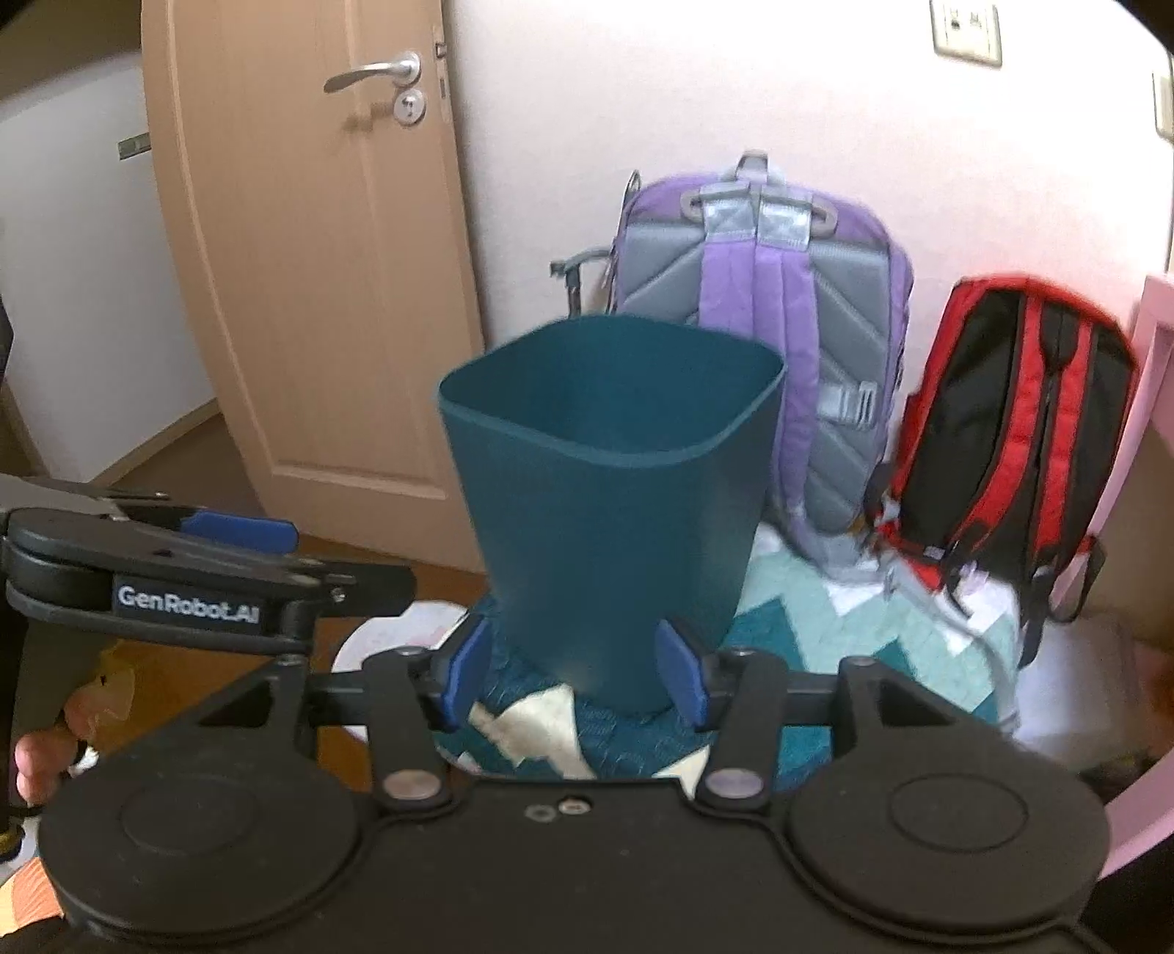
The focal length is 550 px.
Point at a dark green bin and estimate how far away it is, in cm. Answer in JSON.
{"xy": [585, 511], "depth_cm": 32.8}
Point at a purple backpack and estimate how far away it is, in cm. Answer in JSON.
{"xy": [743, 253], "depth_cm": 45.9}
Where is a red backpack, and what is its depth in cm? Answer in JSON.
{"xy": [1012, 425], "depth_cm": 44.9}
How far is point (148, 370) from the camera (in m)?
1.767
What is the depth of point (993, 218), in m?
0.425
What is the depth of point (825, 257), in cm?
42.9
